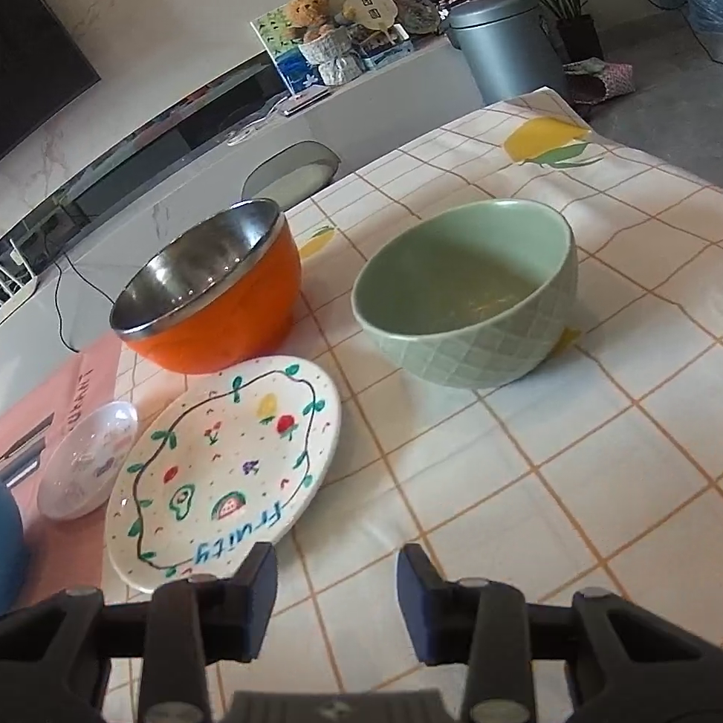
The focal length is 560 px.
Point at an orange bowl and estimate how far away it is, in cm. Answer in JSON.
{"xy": [212, 303], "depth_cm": 27.4}
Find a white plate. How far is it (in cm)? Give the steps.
Pixel: (233, 461)
Edge pixels: (133, 586), (311, 363)
Size in the image = √((311 − 133)² + (586 − 363)²) = 285 px
Physical size ≈ 14.1 cm
Depth = focal length × physical size / size in the image = 560 × 14.1 / 285 = 27.7 cm
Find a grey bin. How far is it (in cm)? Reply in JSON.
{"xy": [501, 35], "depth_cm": 104.0}
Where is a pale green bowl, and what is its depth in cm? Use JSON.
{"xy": [468, 296], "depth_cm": 25.4}
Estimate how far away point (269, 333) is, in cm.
31.3
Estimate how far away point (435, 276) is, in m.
0.252
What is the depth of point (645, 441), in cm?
17.9
